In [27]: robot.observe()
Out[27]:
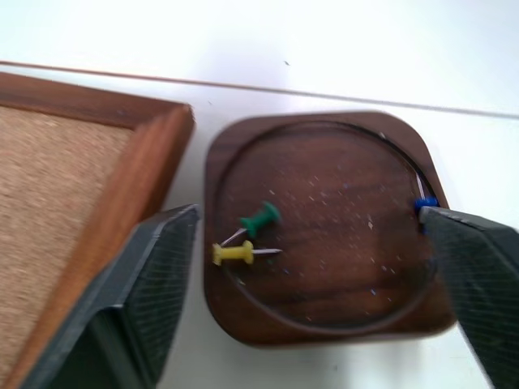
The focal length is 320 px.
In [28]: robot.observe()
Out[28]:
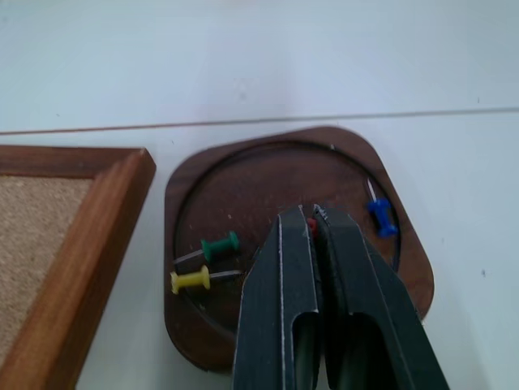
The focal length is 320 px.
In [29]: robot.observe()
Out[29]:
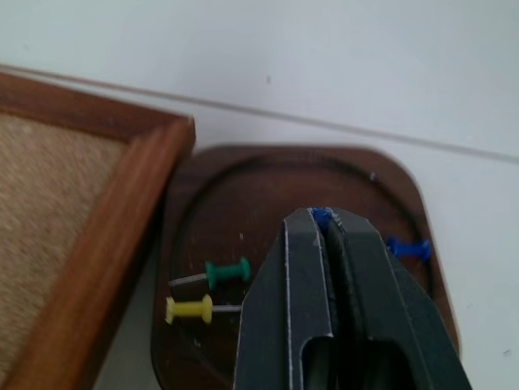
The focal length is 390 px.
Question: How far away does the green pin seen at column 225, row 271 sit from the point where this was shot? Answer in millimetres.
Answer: ~118 millimetres

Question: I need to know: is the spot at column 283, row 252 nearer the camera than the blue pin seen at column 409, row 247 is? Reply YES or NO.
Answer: YES

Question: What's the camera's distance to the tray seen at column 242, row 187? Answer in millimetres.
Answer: ~135 millimetres

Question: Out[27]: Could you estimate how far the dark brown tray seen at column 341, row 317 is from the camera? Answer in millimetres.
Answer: ~105 millimetres

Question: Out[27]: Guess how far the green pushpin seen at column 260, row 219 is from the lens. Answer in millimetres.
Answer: ~120 millimetres

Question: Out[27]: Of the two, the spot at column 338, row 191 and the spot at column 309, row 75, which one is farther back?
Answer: The spot at column 309, row 75

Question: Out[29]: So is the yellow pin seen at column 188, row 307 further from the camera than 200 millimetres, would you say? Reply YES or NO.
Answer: NO

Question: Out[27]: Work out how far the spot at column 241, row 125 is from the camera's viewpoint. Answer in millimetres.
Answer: ~138 millimetres

